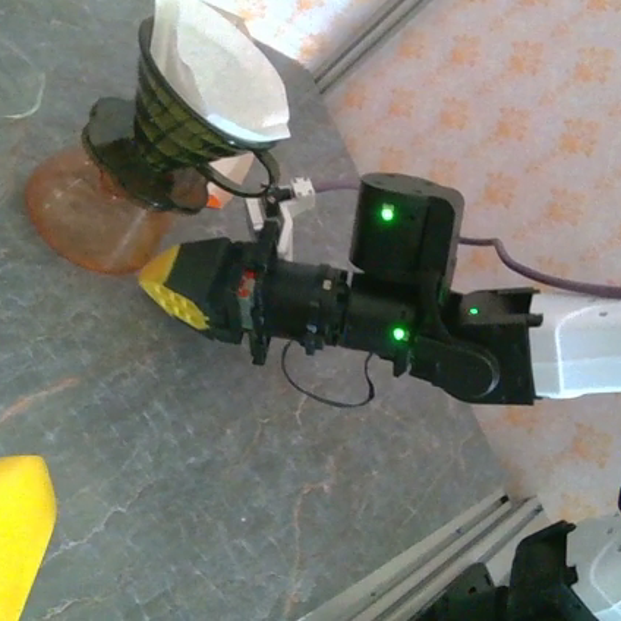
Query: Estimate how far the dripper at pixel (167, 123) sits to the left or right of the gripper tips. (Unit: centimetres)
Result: Left 9.9 cm.
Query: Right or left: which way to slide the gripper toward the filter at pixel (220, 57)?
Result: Left.
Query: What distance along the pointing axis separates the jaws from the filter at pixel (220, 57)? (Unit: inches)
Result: 11.4 in.
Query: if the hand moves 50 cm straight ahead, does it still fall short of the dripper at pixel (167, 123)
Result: No.
